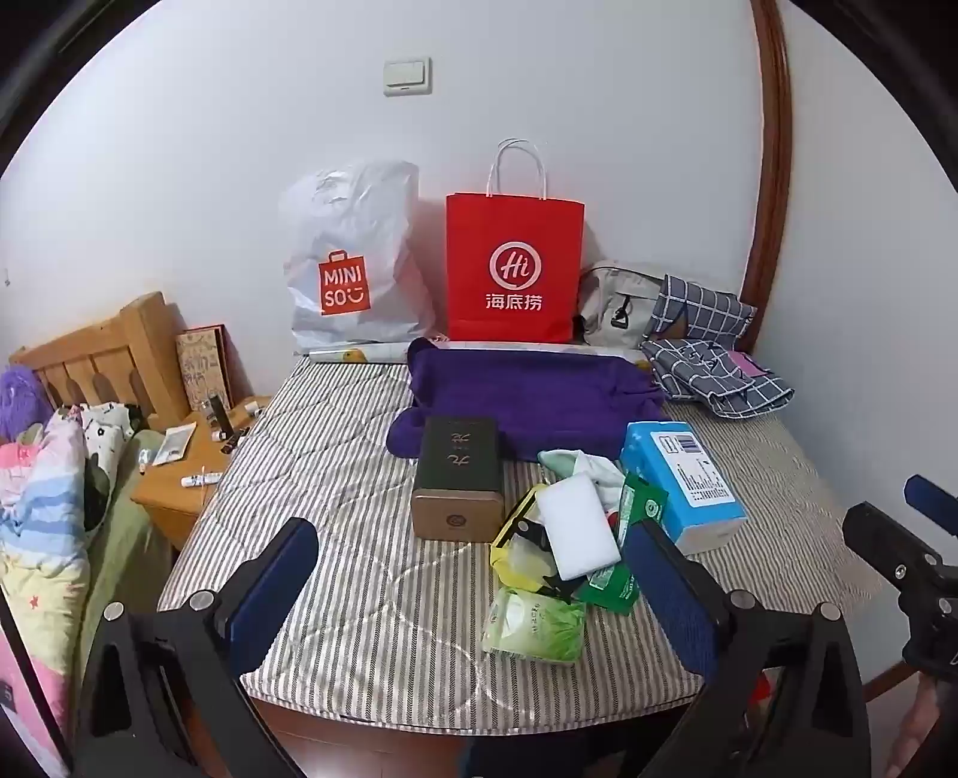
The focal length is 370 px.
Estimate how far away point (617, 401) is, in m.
0.52
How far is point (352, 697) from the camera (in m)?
0.21
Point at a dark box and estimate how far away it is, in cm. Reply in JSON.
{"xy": [457, 487], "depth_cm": 31.4}
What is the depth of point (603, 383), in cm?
55.5
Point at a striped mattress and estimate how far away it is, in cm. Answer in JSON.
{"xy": [381, 636], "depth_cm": 25.8}
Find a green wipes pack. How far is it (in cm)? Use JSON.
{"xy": [610, 587], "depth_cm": 27.4}
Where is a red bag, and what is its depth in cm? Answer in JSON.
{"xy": [514, 252], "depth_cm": 56.2}
